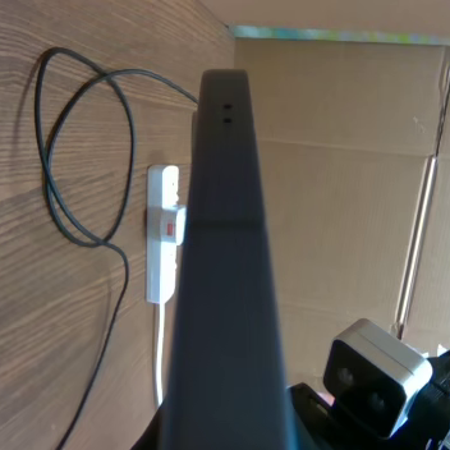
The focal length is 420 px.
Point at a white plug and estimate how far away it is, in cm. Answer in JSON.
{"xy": [164, 211], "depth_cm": 58.4}
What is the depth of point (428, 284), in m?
0.911
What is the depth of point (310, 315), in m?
0.995
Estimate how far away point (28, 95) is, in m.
0.344
